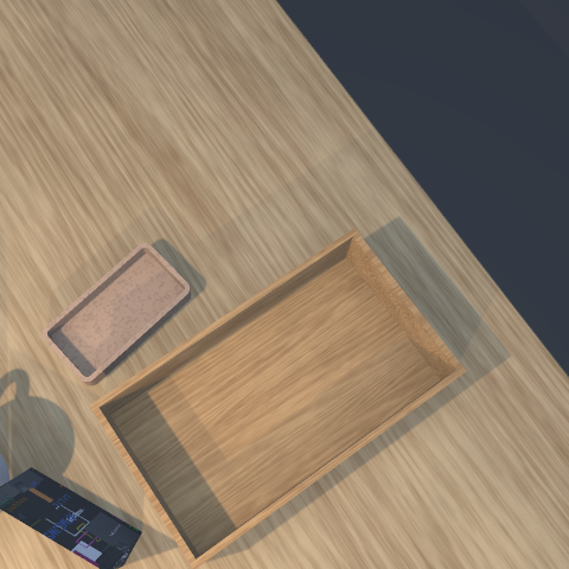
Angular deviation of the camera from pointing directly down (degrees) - 17 degrees
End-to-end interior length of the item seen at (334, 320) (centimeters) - 26 centimetres
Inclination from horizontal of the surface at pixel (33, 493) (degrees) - 69 degrees
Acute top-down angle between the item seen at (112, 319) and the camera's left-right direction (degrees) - 45 degrees
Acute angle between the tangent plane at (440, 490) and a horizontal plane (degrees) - 0 degrees
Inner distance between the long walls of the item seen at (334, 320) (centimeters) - 14 centimetres
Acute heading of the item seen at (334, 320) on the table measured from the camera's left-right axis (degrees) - 36 degrees
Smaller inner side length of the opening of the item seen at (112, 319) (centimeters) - 6 centimetres
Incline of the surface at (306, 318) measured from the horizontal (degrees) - 0 degrees
